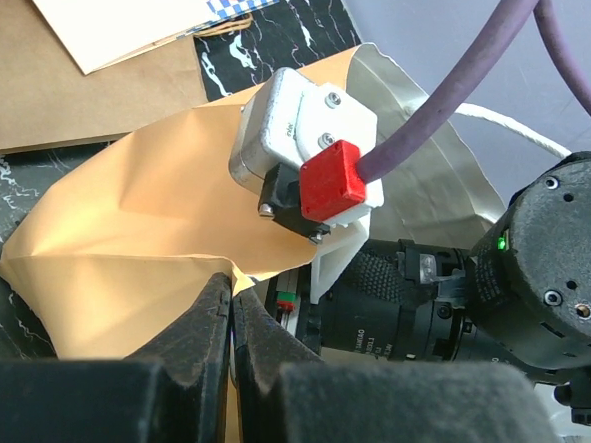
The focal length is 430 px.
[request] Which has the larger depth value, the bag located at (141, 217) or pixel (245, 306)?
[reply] The bag located at (141, 217).
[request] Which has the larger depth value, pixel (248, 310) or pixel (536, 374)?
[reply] Pixel (536, 374).
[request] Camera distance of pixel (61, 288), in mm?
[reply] 195 millimetres.
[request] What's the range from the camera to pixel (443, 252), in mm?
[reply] 203 millimetres.
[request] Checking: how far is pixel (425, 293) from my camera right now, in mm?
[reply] 193 millimetres.
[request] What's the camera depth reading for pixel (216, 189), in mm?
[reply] 192 millimetres.
